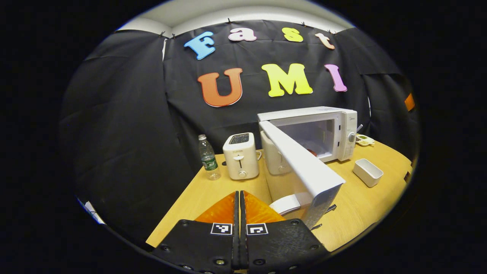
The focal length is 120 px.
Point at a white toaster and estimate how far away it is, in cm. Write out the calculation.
Location: (239, 147)
Edges: (225, 159), (256, 154)
Size in pixels = sqrt((256 - 225)**2 + (159 - 154)**2) = 31 px
Physical size ~ 11.4 cm
Depth = focal length * physical size / size in pixels = 120 * 11.4 / 31 = 44.1 cm
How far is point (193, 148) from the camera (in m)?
0.81
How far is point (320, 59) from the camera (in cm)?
64.3
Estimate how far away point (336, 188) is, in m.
0.07
